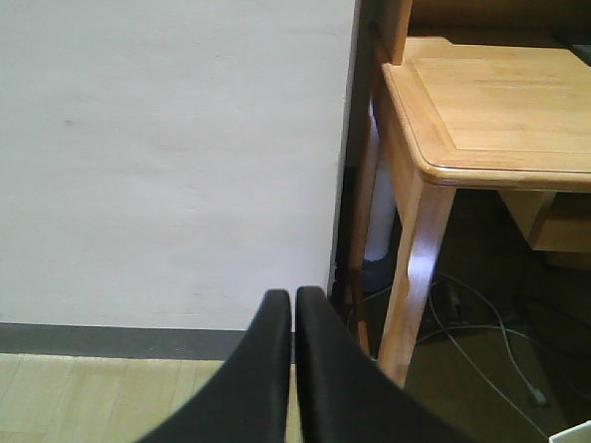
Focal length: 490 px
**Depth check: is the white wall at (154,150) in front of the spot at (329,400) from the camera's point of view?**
no

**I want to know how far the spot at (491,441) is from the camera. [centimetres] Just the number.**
110.9

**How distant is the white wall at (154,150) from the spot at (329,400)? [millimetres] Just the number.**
846

